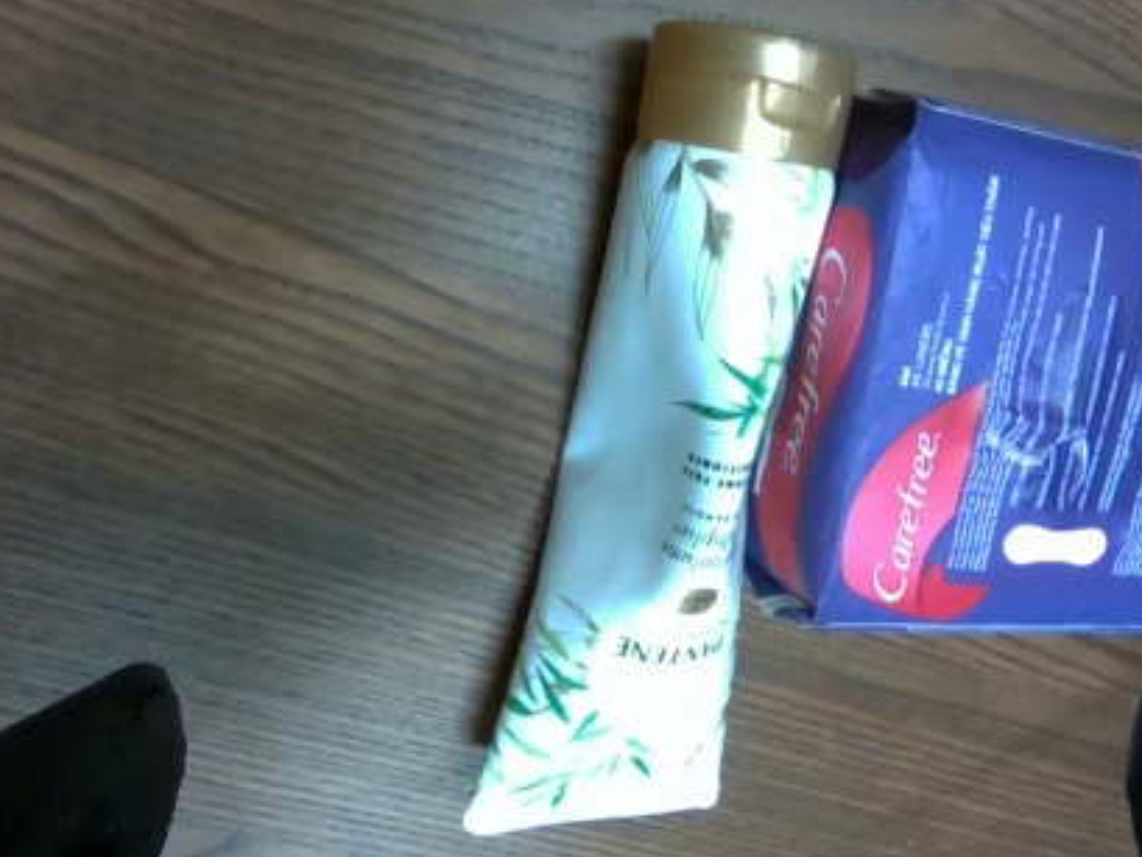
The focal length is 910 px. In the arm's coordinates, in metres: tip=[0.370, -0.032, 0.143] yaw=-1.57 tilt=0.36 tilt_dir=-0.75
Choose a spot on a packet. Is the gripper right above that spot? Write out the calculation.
Packet: at (995, 484)
Spot straight below the gripper: (497, 420)
Gap right in the picture ≈ 0.109 m
Gap up in the picture ≈ -0.007 m
Picture right, in the arm's axes = (cos(yaw), sin(yaw)) = (cos(-1.57), sin(-1.57)) = (0.001, -1.000)
Picture up, in the arm's axes = (-sin(yaw), cos(yaw)) = (1.000, 0.001)
Move = gap right × picture right + gap up × picture up = 0.109 × (0.001, -1.000) + (-0.007) × (1.000, 0.001) = (-0.007, -0.109) m
Goal = tip + move = (0.370, -0.032) + (-0.007, -0.109) = (0.363, -0.141) m
Distance to move = √((-0.007)² + (-0.109)²) = 0.109 m
Lined up (within 0.02 m)? 0.109 ≥ 0.02, so no
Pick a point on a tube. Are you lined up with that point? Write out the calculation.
Tube: at (612, 727)
Spot straight below the gripper: (497, 420)
Gap right in the picture ≈ 0.024 m
Gap up in the picture ≈ -0.074 m
Picture right, in the arm's axes = (cos(yaw), sin(yaw)) = (cos(-1.57), sin(-1.57)) = (0.001, -1.000)
Picture up, in the arm's axes = (-sin(yaw), cos(yaw)) = (1.000, 0.001)
Move = gap right × picture right + gap up × picture up = 0.024 × (0.001, -1.000) + (-0.074) × (1.000, 0.001) = (-0.074, -0.024) m
Goal = tip + move = (0.370, -0.032) + (-0.074, -0.024) = (0.296, -0.056) m
Distance to move = √((-0.074)² + (-0.024)²) = 0.078 m
Lined up (within 0.02 m)? 0.078 ≥ 0.02, so no
